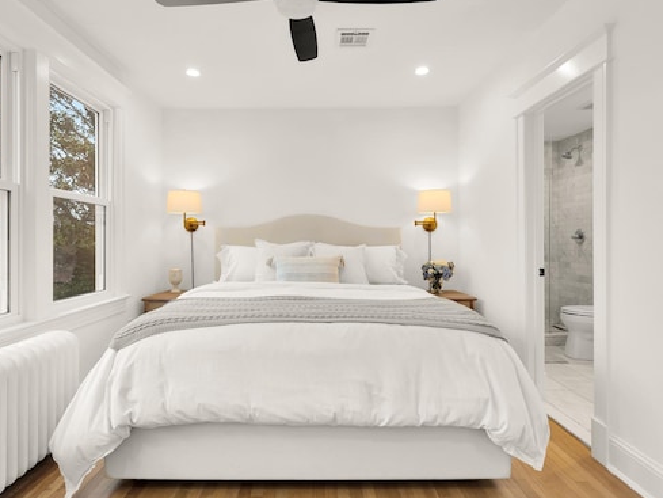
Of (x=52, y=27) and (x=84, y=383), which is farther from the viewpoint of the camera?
(x=52, y=27)

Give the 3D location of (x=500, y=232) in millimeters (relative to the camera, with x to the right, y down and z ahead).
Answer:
(1304, -129, 3367)

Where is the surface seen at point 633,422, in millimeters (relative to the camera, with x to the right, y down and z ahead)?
(1371, 786, 2031)

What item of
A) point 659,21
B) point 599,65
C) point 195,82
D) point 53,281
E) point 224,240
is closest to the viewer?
point 659,21

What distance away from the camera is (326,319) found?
2.06 m

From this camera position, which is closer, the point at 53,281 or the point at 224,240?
the point at 53,281

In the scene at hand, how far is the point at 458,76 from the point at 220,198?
2452mm

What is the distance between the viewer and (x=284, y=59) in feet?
10.2

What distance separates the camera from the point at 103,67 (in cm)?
299

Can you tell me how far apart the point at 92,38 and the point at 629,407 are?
3701mm

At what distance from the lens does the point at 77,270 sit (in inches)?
115

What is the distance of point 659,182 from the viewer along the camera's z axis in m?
1.86

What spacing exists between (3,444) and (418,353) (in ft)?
5.79

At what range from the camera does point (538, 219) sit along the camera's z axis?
2.98m

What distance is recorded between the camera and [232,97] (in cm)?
388

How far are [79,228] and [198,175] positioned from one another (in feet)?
4.93

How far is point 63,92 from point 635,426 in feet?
12.1

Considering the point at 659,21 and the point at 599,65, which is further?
the point at 599,65

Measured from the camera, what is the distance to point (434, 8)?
8.04ft

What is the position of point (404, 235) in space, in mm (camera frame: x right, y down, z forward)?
(724, -139, 4313)

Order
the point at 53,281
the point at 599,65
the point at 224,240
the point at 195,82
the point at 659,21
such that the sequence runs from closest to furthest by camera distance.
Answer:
the point at 659,21
the point at 599,65
the point at 53,281
the point at 195,82
the point at 224,240

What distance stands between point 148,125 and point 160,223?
37.1 inches

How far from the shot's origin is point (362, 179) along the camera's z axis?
4.29 metres
